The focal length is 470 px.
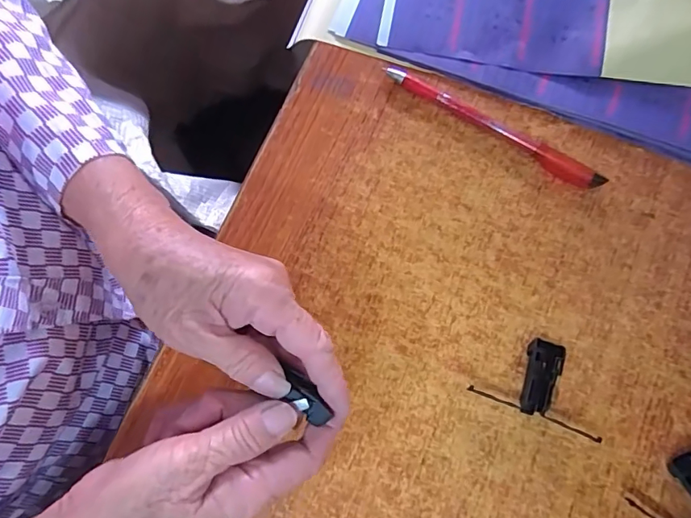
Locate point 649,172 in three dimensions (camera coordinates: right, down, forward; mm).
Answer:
(222, -63, 347)

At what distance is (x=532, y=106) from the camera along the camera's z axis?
356mm

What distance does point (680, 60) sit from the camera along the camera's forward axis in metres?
0.340

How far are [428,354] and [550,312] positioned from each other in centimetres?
8.9

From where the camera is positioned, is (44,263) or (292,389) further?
(44,263)

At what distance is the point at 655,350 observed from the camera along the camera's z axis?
1.048 ft

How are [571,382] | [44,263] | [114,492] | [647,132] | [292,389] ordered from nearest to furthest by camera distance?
[114,492] → [292,389] → [44,263] → [571,382] → [647,132]

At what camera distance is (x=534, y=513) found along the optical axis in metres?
0.297

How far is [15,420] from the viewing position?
25.8cm

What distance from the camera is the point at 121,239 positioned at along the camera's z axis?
0.231 metres

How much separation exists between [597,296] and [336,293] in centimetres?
18.0

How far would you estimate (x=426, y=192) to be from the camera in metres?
0.343

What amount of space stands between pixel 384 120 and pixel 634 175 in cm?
18.7

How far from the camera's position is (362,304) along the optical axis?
12.79 inches

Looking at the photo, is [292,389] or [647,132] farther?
[647,132]

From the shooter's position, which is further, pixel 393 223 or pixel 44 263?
pixel 393 223

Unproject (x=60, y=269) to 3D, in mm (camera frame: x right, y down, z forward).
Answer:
(-172, 6, 281)

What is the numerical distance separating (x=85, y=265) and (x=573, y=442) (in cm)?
33.6

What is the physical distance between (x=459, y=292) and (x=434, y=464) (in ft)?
0.375

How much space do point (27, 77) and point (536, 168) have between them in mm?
326

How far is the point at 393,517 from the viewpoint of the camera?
296mm

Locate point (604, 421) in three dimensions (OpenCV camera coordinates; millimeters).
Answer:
(170, 107, 310)

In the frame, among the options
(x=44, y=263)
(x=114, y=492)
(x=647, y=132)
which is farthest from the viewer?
(x=647, y=132)
